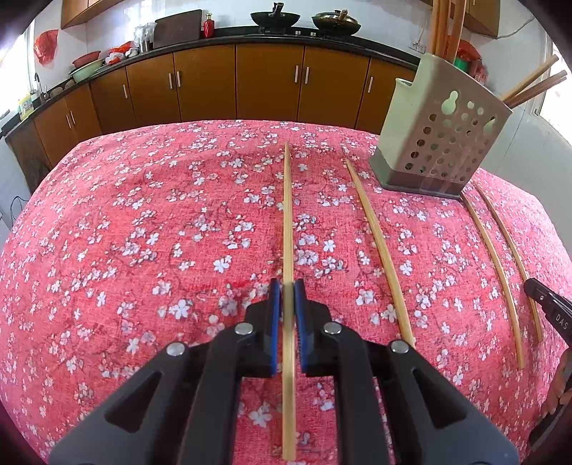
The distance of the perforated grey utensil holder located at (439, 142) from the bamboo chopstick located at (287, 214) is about 6.2 in.
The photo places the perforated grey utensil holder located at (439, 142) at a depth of 6.1 in.
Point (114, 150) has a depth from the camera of 8.6 in.
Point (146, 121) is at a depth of 44.8 in.
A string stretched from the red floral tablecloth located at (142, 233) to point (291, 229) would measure 4.4 in.
